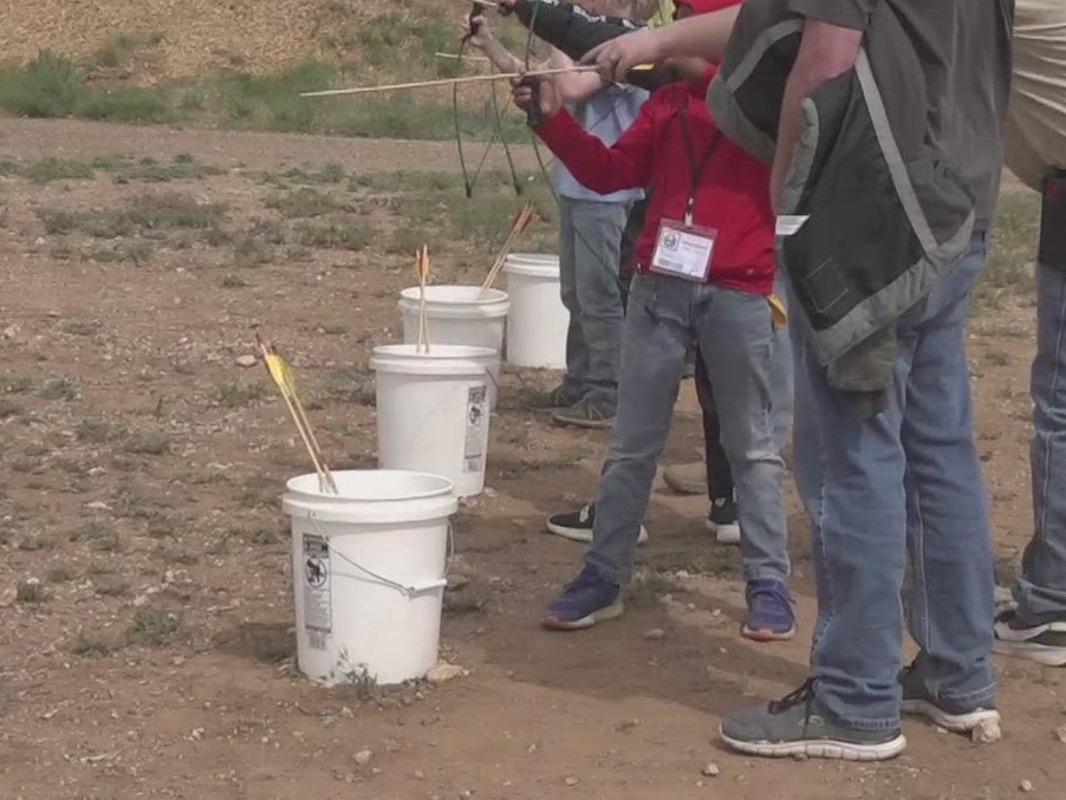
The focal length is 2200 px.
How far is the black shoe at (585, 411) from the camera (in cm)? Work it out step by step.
Edges: (547, 412), (615, 411)
Actual size across the line of sight ≈ 21.8 cm
Size in the image = √((615 − 547)² + (412 − 411)²) = 68 px
Distance from the camera = focal length × actual size / size in the image = 2200 × 21.8 / 68 = 705.3 cm
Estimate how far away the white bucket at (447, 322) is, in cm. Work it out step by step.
Edges: (397, 310), (506, 321)
Actual size across the line of sight ≈ 32.3 cm
Size in the image = √((506 − 397)² + (321 − 310)²) = 110 px
Distance from the camera = focal length × actual size / size in the image = 2200 × 32.3 / 110 = 646.0 cm
